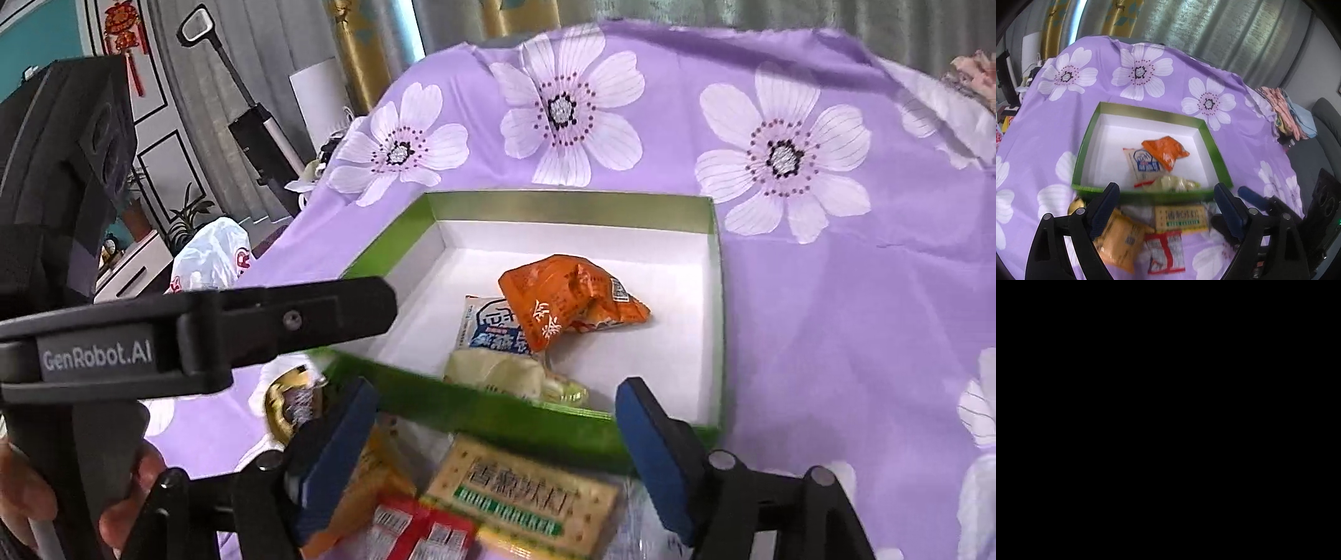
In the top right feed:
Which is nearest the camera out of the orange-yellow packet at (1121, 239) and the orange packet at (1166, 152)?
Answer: It's the orange-yellow packet.
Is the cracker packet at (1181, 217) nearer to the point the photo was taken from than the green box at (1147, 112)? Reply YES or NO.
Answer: YES.
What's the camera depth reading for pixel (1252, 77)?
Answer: I'd estimate 89.1 centimeters.
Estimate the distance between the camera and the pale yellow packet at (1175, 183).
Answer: Looks like 21.2 centimeters.
